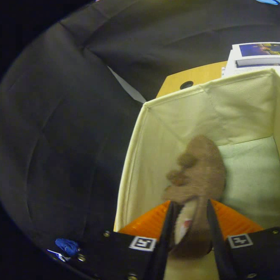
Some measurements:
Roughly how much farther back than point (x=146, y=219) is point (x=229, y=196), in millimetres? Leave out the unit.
78
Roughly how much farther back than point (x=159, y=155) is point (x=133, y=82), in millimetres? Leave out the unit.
608
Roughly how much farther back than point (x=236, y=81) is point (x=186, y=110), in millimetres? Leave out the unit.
66
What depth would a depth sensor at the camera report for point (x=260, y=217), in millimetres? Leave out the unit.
114
